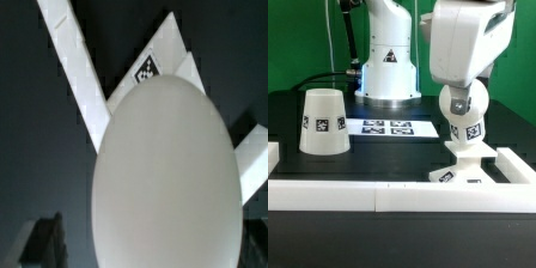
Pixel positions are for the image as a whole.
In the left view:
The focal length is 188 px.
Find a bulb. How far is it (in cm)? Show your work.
Location: (156, 180)
Edges: (95, 171), (238, 171)
Size in the image = 238 - 95 = 143 px
True size ~ 5.9 cm
Depth = focal length * true size / size in the image = 188 * 5.9 / 143 = 7.8 cm
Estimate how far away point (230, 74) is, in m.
0.22
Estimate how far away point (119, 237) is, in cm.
7.3
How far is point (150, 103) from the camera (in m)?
0.08
